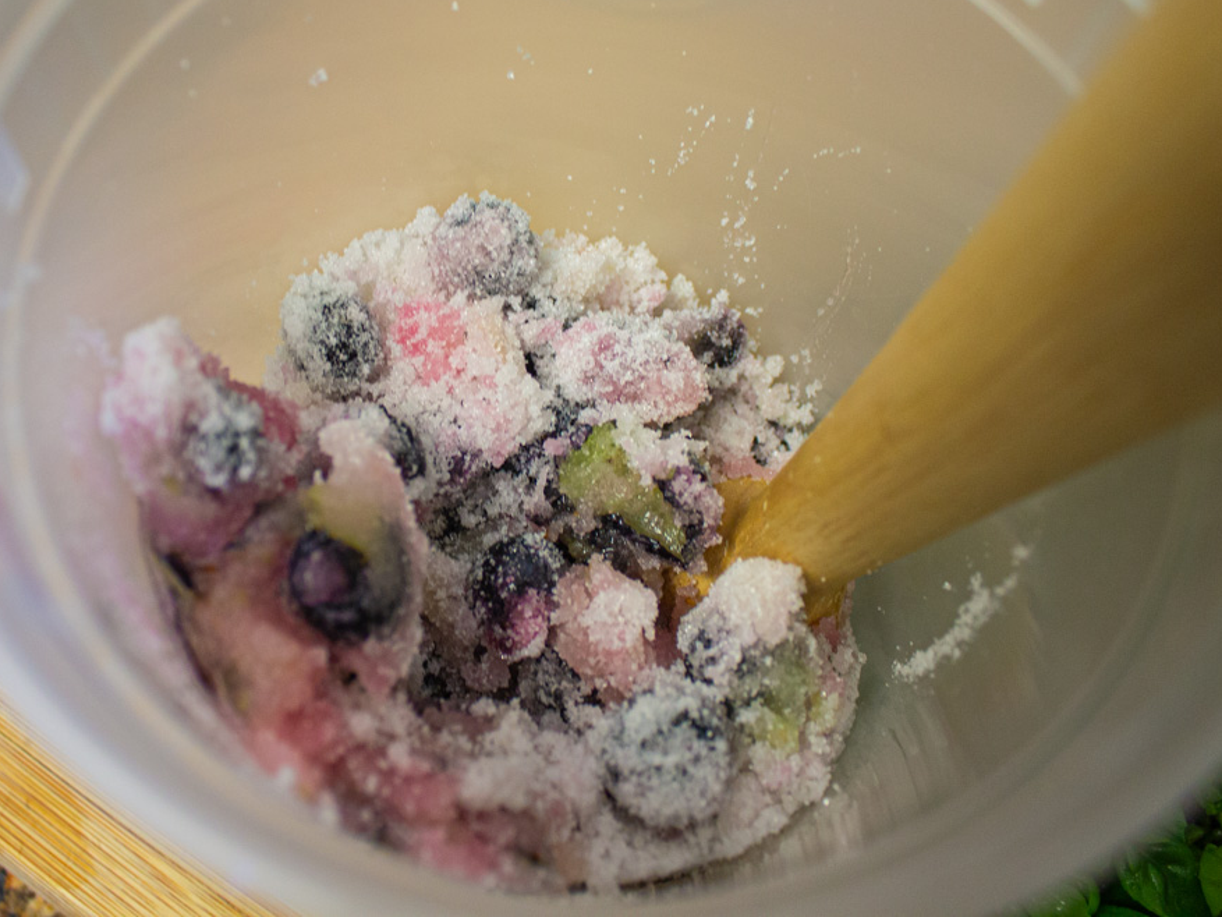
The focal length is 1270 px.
<question>will need to grip the blueberry at pixel column 669, row 756, how wide is it
Tell me briefly.</question>
<answer>Around 0.015 m across.</answer>
<question>How far away from the viewer does the crushed blueberry at pixel column 516, row 592 sit? Tell me briefly.</question>
<answer>Approximately 0.137 m.</answer>
